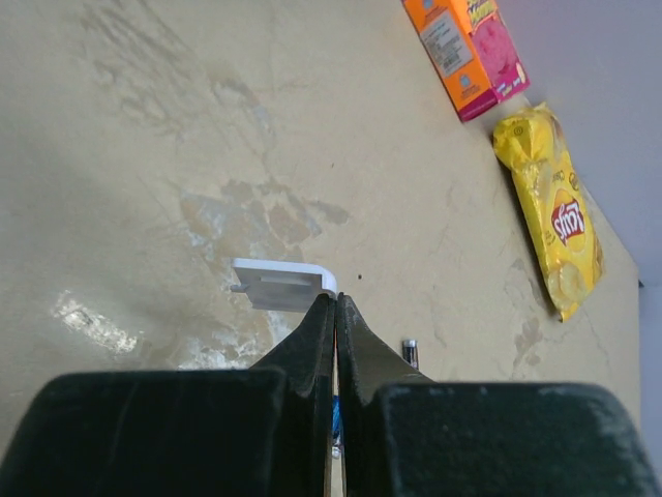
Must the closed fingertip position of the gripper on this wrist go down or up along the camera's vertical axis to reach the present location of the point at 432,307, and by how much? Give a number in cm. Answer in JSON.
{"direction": "down", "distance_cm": 2.3}

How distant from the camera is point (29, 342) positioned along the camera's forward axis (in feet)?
0.529

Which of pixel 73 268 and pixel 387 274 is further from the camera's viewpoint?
pixel 387 274

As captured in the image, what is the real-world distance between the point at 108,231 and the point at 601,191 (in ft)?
2.147

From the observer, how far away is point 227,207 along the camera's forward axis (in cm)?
22.9

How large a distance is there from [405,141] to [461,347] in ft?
0.586

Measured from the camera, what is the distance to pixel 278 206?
251mm

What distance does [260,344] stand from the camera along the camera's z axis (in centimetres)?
22.4

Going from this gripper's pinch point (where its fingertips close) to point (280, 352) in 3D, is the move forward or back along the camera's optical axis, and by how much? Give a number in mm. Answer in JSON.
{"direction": "back", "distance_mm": 58}

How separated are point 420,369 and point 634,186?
49.5 cm

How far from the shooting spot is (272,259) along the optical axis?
0.787ft

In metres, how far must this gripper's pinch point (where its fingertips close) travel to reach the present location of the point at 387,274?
0.153

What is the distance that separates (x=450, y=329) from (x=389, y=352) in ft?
0.829

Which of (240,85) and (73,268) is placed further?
(240,85)

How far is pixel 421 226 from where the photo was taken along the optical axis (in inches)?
13.16

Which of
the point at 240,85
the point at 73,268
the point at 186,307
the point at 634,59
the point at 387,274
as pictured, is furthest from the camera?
the point at 634,59

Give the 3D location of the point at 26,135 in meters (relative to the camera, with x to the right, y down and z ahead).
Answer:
(-0.137, -0.052, 0.176)

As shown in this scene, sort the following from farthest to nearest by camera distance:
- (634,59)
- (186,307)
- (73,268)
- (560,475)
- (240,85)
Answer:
(634,59) > (240,85) > (186,307) > (73,268) > (560,475)

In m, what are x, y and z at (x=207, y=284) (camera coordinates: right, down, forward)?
(-0.069, 0.015, 0.212)

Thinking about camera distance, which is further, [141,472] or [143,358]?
[143,358]

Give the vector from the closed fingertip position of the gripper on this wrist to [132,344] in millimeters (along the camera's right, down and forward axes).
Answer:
(-93, 23, 35)

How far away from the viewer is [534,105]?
544 millimetres

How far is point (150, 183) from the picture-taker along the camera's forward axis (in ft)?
0.673

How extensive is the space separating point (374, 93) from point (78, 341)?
27.4 cm

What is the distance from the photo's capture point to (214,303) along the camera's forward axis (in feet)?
0.697

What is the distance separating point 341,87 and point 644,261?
634 millimetres

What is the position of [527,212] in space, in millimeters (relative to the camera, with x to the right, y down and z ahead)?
(200, -45, 432)
